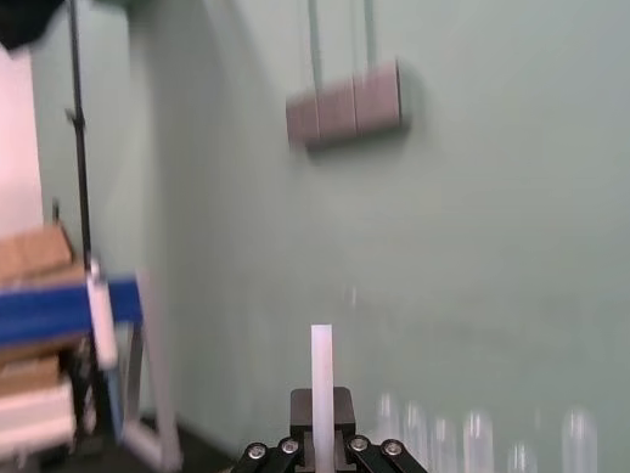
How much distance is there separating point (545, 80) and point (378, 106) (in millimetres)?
239

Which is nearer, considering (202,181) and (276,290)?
(276,290)

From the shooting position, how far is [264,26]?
39.58 inches

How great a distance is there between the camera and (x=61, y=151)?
7.023ft

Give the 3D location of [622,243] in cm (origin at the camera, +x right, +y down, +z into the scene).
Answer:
(35.3, 0.8, 56.6)

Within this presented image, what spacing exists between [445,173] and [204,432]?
100.7 cm

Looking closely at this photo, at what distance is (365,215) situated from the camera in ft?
2.770

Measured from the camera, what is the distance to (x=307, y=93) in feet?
3.042

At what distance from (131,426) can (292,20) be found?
0.799m

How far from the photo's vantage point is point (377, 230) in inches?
32.52

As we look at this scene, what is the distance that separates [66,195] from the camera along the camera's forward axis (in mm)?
2129

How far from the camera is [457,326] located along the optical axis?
28.69 inches

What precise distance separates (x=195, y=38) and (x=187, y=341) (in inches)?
32.43

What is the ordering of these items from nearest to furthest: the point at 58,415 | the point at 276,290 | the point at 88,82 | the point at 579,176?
the point at 579,176 → the point at 276,290 → the point at 58,415 → the point at 88,82

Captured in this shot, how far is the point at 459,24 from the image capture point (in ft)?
2.267

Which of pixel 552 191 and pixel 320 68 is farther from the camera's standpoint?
pixel 320 68

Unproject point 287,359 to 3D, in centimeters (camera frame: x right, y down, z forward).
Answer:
(-6.0, 26.4, 103.1)
